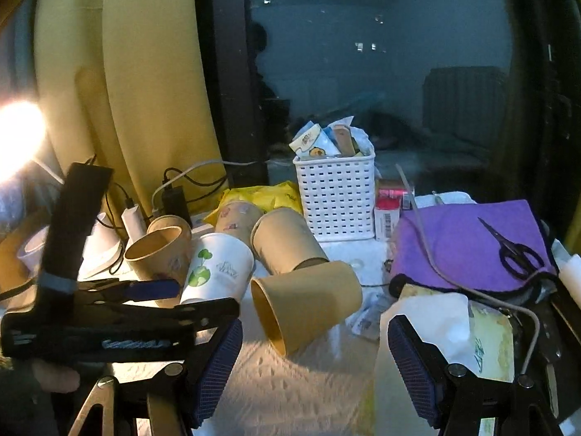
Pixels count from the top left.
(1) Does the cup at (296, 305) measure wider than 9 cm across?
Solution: nope
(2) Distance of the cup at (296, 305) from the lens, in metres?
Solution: 0.181 m
